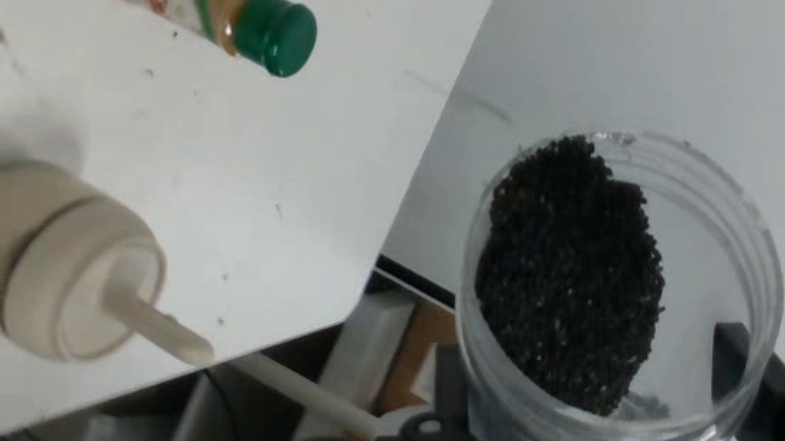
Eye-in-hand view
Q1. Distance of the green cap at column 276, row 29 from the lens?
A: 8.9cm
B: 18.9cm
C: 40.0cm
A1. C: 40.0cm

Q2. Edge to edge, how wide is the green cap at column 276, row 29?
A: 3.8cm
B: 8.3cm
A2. A: 3.8cm

